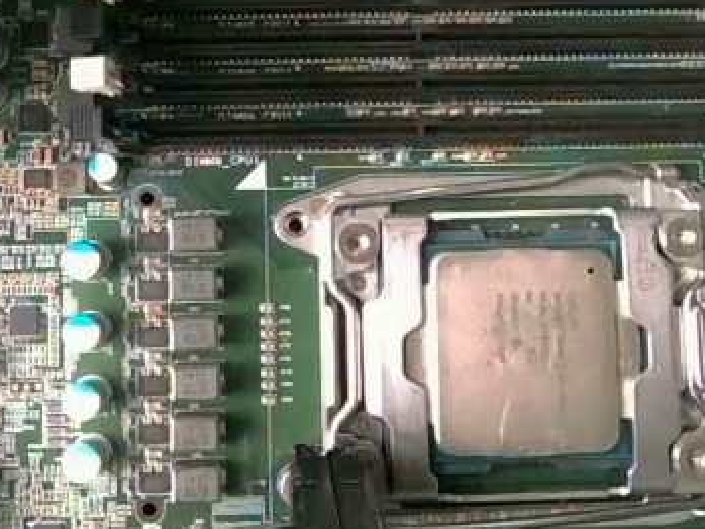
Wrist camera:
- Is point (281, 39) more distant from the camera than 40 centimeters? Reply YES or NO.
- NO.
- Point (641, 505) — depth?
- 17.9 centimeters.
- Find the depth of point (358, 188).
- 17.8 centimeters.
